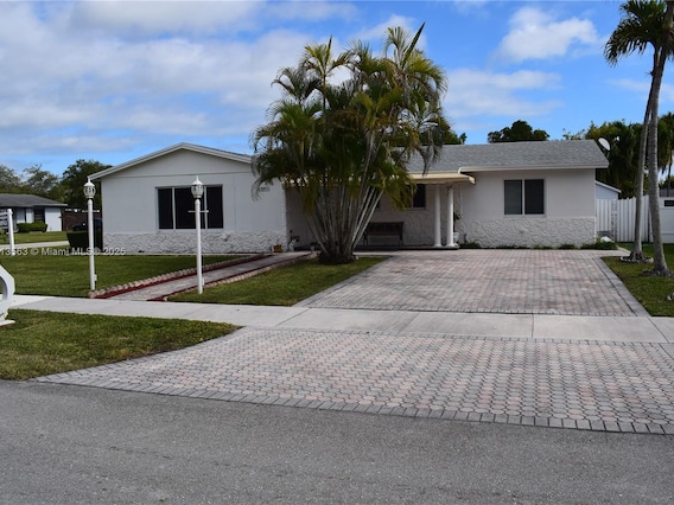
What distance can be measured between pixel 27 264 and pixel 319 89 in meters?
10.6

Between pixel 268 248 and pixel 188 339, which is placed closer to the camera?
pixel 188 339

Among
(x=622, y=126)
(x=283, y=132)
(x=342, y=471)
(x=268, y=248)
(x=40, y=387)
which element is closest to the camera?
(x=342, y=471)

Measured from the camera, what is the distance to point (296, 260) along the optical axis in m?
18.4

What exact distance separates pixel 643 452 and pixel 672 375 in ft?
7.77

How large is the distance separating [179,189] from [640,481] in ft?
67.1

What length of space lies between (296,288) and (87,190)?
16.1 feet

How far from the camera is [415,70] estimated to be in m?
15.9

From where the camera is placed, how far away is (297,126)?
15212mm

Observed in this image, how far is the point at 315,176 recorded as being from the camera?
53.6ft

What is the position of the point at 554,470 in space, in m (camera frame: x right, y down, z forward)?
(1.46, 1.46, 4.08)

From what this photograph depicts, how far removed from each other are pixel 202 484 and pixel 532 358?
4.55 metres

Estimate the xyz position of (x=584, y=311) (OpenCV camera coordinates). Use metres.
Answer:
(4.11, 0.98, 10.08)

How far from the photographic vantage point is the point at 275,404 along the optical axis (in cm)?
572

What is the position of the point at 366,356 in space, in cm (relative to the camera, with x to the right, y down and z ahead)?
(36, 128, 753)

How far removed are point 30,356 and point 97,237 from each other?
2048cm

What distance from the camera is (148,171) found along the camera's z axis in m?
22.6

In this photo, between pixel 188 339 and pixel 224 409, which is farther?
pixel 188 339

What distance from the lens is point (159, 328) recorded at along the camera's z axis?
30.3 ft

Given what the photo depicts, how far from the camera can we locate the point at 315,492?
3810mm

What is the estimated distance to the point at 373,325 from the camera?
950 centimetres

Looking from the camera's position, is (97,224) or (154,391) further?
(97,224)

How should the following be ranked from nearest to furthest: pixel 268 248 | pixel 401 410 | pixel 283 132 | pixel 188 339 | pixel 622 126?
pixel 401 410 < pixel 188 339 < pixel 283 132 < pixel 268 248 < pixel 622 126
